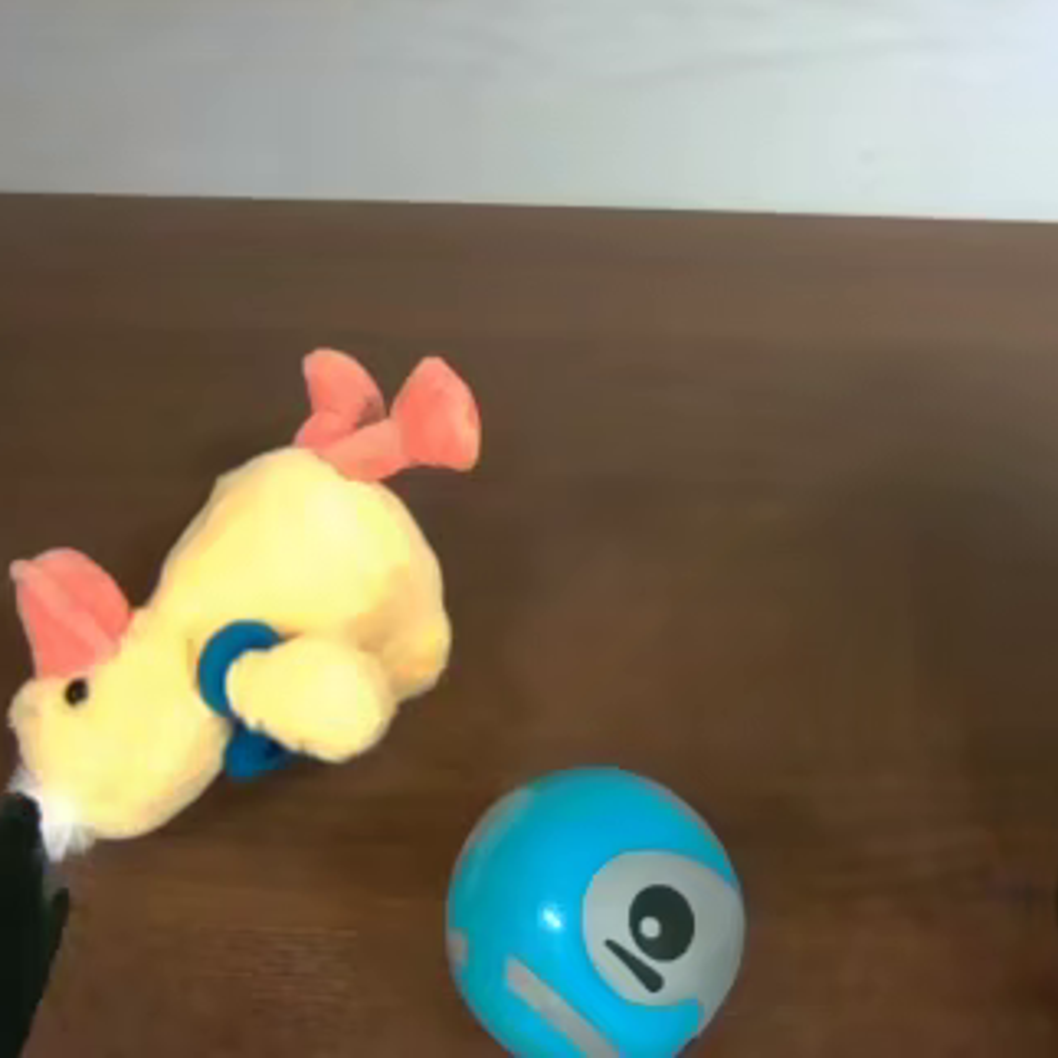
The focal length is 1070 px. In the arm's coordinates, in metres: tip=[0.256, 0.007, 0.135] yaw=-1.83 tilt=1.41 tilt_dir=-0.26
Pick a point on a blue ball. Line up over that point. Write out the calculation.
Blue ball: pixel (591, 879)
Spot straight below the gripper: below the image
Error right in the image ≈ 0.005 m
Error up in the image ≈ 0.055 m
Image right, in the arm's axes = (cos(yaw), sin(yaw)) = (cos(-1.83), sin(-1.83)) = (-0.256, -0.967)
Image up, in the arm's axes = (-sin(yaw), cos(yaw)) = (0.967, -0.256)
Move = error right * image right + error up * image up = 0.005 * (-0.256, -0.967) + 0.055 * (0.967, -0.256) = (0.052, -0.019) m
New position = tip + move = (0.256, 0.007) + (0.052, -0.019) = (0.308, -0.012) m
Distance to move = sqrt(0.052^2 + (-0.019)^2) = 0.055 m
Lined up before the move (within 0.02 m)? 0.055 >= 0.02, so no
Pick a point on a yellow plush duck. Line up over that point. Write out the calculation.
Yellow plush duck: pixel (273, 653)
Spot straight below the gripper: below the image
Error right in the image ≈ -0.067 m
Error up in the image ≈ 0.116 m
Image right, in the arm's axes = (cos(yaw), sin(yaw)) = (cos(-1.83), sin(-1.83)) = (-0.256, -0.967)
Image up, in the arm's axes = (-sin(yaw), cos(yaw)) = (0.967, -0.256)
Move = error right * image right + error up * image up = -0.067 * (-0.256, -0.967) + 0.116 * (0.967, -0.256) = (0.129, 0.035) m
New position = tip + move = (0.256, 0.007) + (0.129, 0.035) = (0.385, 0.042) m
Distance to move = sqrt(0.129^2 + 0.035^2) = 0.134 m
Lined up before the move (within 0.02 m)? 0.134 >= 0.02, so no
